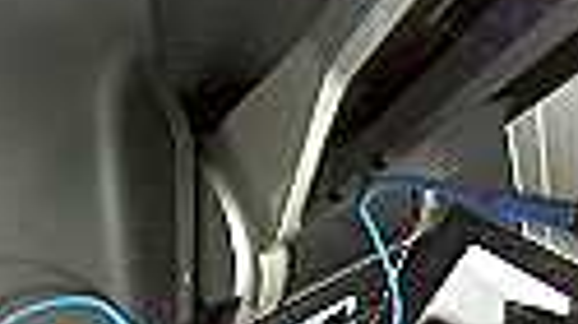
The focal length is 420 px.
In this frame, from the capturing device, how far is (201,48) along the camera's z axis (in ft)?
0.982

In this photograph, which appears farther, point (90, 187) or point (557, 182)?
point (557, 182)

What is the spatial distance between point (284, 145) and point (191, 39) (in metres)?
0.135

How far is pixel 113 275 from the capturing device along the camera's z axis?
269 mm

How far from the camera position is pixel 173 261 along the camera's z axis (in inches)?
10.48

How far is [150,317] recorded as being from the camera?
0.931 ft

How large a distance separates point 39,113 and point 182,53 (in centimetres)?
10.4

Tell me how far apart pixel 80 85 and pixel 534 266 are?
0.943m

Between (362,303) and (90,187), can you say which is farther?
(362,303)

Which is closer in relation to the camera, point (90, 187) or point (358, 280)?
point (90, 187)

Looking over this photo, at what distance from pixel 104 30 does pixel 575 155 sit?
148.5 cm

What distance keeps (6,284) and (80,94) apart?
0.114 metres

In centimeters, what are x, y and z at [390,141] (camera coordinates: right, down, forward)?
(4.4, -0.9, 17.9)

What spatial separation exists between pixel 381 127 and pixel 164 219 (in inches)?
5.85

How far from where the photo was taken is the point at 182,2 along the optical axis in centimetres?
28.4

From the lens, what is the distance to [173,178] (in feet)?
0.799

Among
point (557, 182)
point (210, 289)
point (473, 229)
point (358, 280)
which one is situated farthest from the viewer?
point (557, 182)

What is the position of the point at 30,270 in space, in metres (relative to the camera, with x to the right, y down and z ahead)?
(-0.149, 0.062, 0.239)

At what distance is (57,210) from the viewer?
241mm

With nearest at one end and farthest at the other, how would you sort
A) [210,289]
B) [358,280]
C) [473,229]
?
[210,289] < [358,280] < [473,229]

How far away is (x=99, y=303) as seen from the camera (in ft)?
0.865

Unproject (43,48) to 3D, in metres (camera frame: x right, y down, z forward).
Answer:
(-0.129, -0.060, 0.218)

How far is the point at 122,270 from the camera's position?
0.889ft
